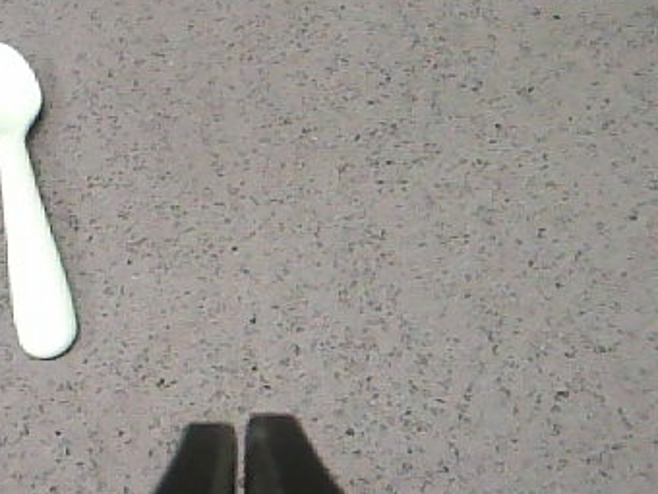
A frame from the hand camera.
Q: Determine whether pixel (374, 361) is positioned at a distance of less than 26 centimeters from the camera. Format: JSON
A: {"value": false}
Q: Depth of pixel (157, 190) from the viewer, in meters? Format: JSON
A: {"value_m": 0.383}
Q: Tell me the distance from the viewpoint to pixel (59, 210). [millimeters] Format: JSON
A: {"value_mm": 377}
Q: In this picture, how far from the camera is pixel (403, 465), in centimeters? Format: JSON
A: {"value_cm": 31.9}
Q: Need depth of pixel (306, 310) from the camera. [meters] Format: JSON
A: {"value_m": 0.352}
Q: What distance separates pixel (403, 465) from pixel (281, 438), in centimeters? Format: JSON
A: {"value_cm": 21.4}
